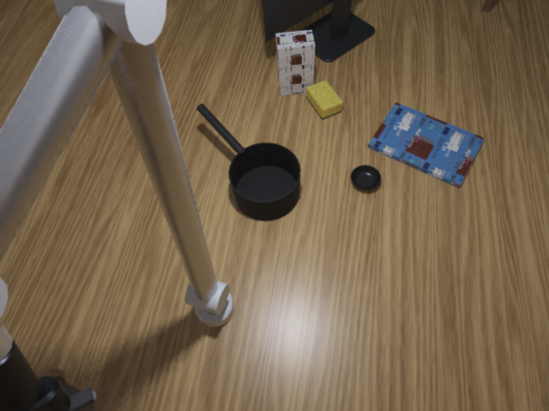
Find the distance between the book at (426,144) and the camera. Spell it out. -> one hundred eleven centimetres
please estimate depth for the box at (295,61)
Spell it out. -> one hundred thirteen centimetres
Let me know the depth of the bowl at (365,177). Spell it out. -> one hundred eight centimetres
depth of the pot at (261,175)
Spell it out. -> one hundred ten centimetres
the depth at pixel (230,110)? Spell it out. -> one hundred twenty-two centimetres
